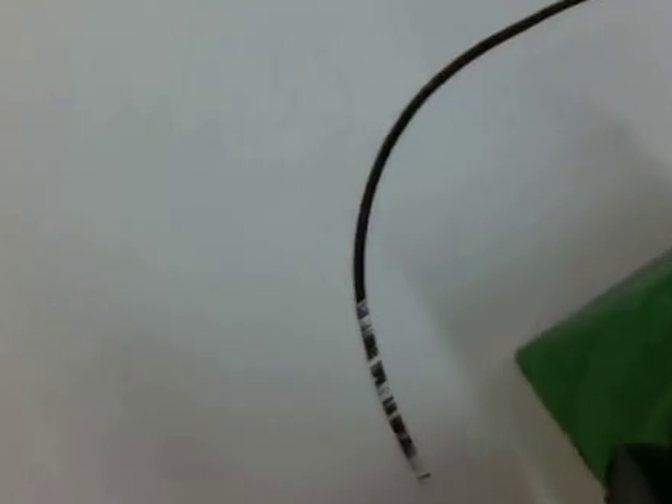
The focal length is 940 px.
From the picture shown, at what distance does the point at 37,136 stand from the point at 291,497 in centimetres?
7.3

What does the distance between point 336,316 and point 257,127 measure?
0.036 metres

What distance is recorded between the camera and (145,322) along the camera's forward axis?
0.151 metres

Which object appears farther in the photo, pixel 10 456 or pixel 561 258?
pixel 561 258

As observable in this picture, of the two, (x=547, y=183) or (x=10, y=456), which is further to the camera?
(x=547, y=183)

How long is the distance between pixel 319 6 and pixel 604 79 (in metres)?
0.055

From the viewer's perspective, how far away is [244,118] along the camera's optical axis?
0.165 meters

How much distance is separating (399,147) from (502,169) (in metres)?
0.019

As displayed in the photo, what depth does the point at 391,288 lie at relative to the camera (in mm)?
159

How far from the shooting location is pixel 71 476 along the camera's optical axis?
0.142 meters

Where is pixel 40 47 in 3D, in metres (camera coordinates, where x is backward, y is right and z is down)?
(-0.164, -0.051, -0.036)

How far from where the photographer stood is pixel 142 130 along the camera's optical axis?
161 mm

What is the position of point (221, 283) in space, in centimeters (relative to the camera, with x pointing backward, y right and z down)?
(-15.5, -1.9, 0.5)

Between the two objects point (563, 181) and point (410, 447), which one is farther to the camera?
point (563, 181)

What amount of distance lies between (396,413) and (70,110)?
7.5 cm

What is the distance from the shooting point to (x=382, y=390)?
0.503 feet

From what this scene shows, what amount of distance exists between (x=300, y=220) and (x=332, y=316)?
1.8 centimetres

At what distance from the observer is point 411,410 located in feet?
0.502

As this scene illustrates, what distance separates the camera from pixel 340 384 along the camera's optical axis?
0.153m

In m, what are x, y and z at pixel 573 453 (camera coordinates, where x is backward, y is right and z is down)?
(-0.154, 0.038, 0.032)

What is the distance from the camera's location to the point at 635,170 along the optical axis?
174mm
